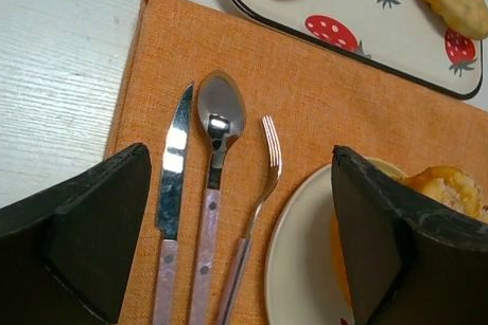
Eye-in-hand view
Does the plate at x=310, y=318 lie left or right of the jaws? Right.
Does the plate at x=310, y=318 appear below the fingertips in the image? Yes.
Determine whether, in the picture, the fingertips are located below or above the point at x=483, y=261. Above.
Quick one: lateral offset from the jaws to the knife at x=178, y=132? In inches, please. 2.0 inches to the left.
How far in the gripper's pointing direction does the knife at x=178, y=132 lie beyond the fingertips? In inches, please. 4.0 inches.
